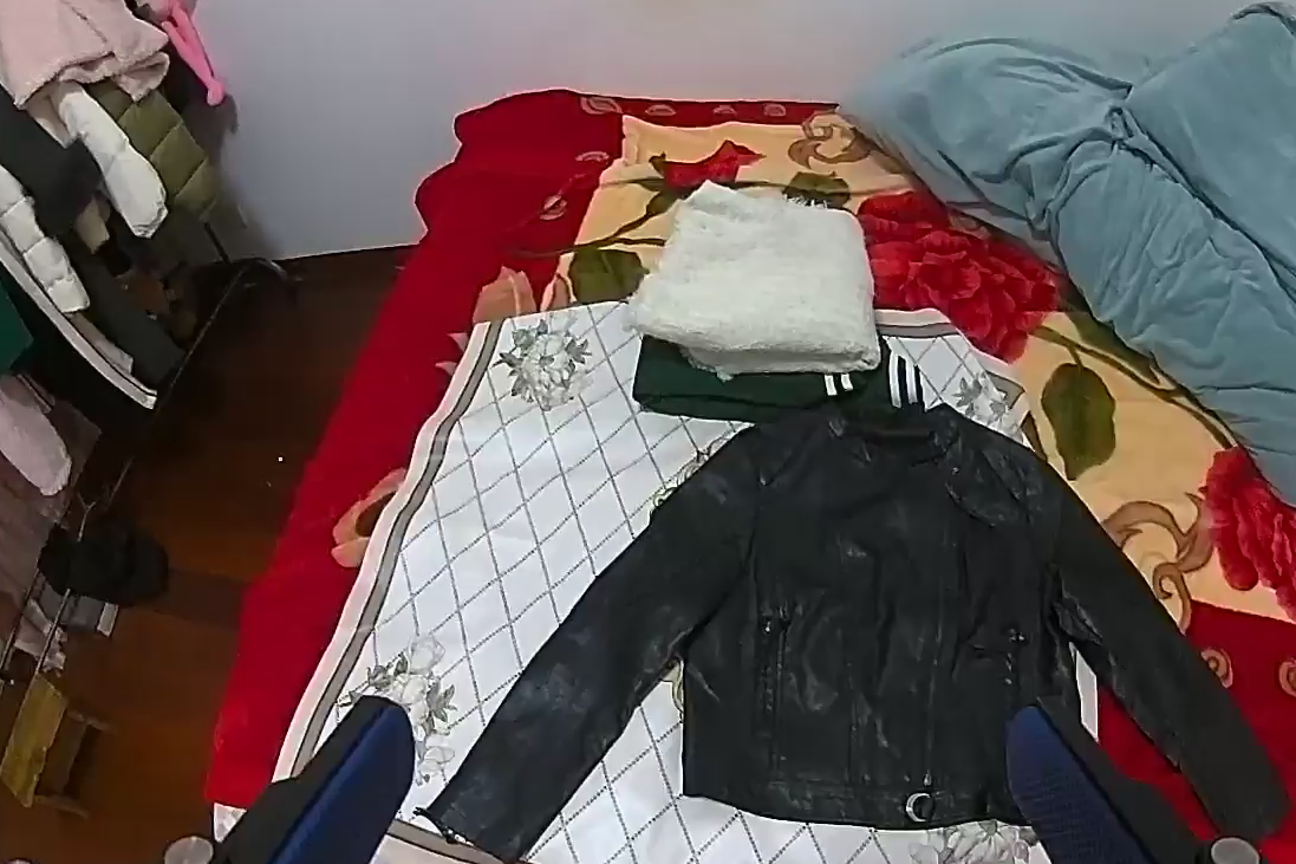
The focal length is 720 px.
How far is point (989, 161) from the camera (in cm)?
105.7
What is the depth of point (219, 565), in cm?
134.2
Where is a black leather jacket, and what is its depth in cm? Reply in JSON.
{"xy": [853, 610], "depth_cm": 80.8}
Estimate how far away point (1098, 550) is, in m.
0.834
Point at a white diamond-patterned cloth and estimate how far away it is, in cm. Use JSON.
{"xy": [559, 514], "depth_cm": 89.8}
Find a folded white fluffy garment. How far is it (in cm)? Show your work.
Position in the image: (761, 284)
Edges: (641, 279), (872, 276)
Apparent size = √((872 - 641)² + (279 - 276)²) = 231 px
Actual size ≈ 30.7 cm
Depth = focal length · actual size / apparent size = 720 · 30.7 / 231 = 95.7 cm
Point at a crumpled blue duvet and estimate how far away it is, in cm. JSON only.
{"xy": [1244, 241], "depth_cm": 87.8}
